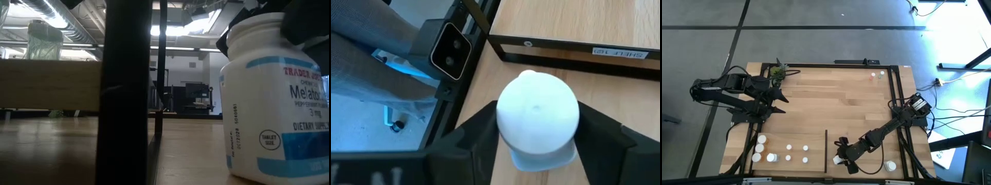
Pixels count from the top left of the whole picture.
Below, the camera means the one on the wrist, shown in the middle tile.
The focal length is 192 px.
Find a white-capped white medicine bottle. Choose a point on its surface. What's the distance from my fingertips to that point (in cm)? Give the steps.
Where the fingertips would meet: pixel (539, 108), depth: about 10.9 cm
White-capped white medicine bottle: pixel (537, 114), depth: about 8.5 cm
Ahead = object depth - fingertip depth = 8.5 - 10.9 = -2.4 cm
Right of the fingertips: about -0.3 cm
Down from the fingertips: about -0.2 cm
Total distance = sqrt(ahead^2 + right^2 + down^2) = sqrt((-2.4)^2 + (-0.3)^2 + (-0.2)^2) = 2.4 cm
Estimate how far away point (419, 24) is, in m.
1.469
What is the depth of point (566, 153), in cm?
9.5
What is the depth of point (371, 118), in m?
1.207
